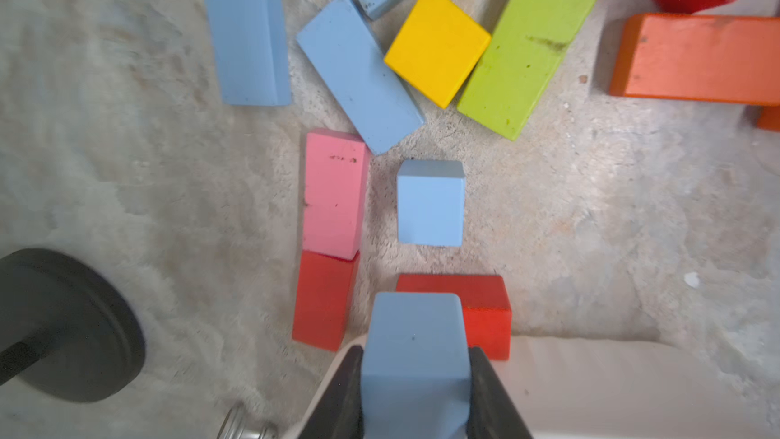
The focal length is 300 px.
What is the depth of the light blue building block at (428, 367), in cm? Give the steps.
True size: about 2.7 cm
Endpoints: (361, 367), (470, 367)
Size in the image = 470 - 361 = 109 px
Depth = focal length * true size / size in the image = 300 * 2.7 / 109 = 7.4 cm
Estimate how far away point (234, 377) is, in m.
0.21
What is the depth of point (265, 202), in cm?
16.6
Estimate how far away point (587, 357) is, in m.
0.16
